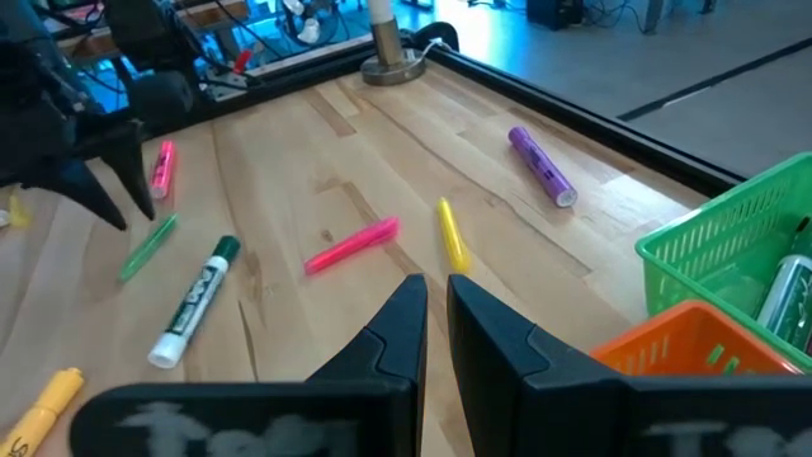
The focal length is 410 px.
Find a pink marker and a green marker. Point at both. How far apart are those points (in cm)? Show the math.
Pink marker: at (382, 230), depth ≈ 34.1 cm
Green marker: at (142, 254), depth ≈ 37.6 cm
Difference across the image ≈ 22.3 cm
Depth difference = 37.6 − 34.1 = 3.5 cm
Total distance = √(difference across the image² + depth difference²) = √(22.3² + 3.5²) = 22.6 cm
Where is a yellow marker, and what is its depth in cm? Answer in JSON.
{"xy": [454, 246], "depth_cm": 31.2}
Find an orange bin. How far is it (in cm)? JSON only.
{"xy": [692, 342], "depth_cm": 19.1}
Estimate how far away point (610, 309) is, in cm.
25.9
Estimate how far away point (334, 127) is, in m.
0.523
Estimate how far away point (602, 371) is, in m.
0.062
